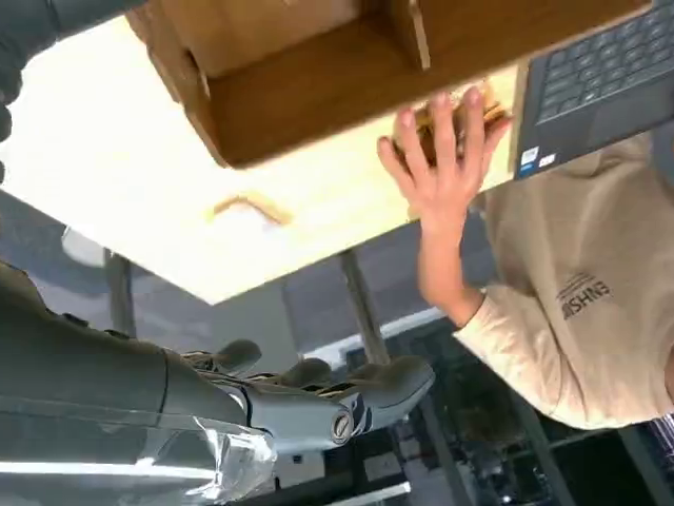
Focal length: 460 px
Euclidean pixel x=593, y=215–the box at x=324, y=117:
66.4 cm
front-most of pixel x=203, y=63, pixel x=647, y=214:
Pixel x=203, y=63
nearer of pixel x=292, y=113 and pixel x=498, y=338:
Pixel x=292, y=113
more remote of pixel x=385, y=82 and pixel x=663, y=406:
Pixel x=663, y=406
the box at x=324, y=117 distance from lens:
20.1 cm
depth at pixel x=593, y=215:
72.9 cm
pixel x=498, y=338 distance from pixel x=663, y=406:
22.4 cm
